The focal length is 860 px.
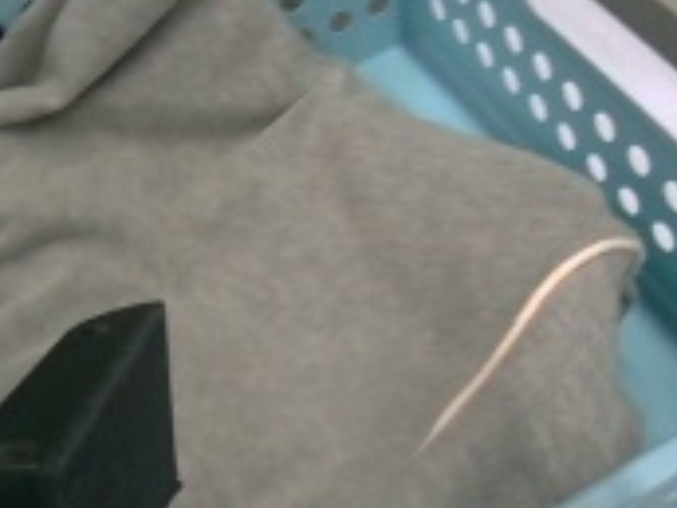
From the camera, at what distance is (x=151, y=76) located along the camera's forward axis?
25.4 cm

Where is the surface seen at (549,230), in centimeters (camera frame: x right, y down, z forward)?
(4.7, -0.5, 19.1)

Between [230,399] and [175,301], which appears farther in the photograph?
[175,301]

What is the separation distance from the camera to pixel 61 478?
0.07 metres

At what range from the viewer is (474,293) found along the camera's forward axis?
191mm

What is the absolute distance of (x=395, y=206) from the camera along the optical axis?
227 millimetres

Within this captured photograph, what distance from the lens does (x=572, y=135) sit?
0.25 m

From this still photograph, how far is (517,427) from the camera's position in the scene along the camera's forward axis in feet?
0.50

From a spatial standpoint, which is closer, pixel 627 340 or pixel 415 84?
pixel 627 340

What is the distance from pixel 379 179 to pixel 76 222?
0.08m

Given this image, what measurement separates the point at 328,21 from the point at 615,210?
118 millimetres

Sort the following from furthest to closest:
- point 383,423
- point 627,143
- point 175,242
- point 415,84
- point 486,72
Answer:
1. point 415,84
2. point 486,72
3. point 175,242
4. point 627,143
5. point 383,423

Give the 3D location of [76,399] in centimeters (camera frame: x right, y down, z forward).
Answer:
(-2.4, 1.3, 7.7)

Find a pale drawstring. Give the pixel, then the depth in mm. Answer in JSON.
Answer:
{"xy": [493, 364], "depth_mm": 162}

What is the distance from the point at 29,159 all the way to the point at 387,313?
10.8 centimetres

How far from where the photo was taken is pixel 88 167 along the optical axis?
0.811 ft

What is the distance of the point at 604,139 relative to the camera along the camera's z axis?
23.5cm
